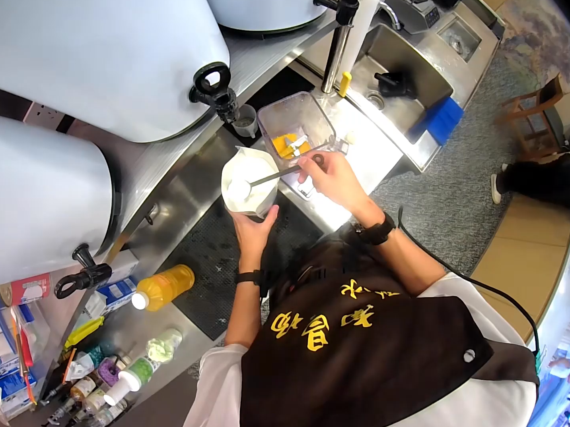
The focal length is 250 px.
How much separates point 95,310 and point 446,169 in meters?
2.03

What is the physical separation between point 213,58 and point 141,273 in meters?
0.71

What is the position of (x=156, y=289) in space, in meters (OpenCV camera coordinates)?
(-0.293, 0.173, 0.486)

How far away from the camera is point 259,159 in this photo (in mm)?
541

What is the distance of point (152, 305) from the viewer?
0.47 m

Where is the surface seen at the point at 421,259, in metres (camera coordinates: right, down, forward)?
(0.236, 0.074, 0.367)

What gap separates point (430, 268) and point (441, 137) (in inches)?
22.66

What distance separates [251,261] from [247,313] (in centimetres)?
12.1

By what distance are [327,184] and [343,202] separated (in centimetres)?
4.0

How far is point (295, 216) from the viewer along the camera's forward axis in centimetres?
68.9

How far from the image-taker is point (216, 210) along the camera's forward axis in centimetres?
71.0

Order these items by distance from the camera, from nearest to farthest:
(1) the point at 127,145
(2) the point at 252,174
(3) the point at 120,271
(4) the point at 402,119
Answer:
(1) the point at 127,145, (2) the point at 252,174, (3) the point at 120,271, (4) the point at 402,119

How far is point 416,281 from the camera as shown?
0.38 m

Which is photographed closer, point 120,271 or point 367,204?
point 367,204

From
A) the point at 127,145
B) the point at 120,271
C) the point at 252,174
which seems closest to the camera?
the point at 127,145

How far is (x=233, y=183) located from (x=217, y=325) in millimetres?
463

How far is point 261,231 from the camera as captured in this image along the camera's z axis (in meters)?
0.56

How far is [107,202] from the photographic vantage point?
0.29m

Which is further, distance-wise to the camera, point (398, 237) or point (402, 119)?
point (402, 119)

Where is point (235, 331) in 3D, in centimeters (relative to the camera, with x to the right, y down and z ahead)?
(-9.5, 23.5, 44.0)

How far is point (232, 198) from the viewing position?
505mm

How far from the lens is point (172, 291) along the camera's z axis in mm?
537

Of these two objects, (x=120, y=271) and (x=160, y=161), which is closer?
(x=160, y=161)
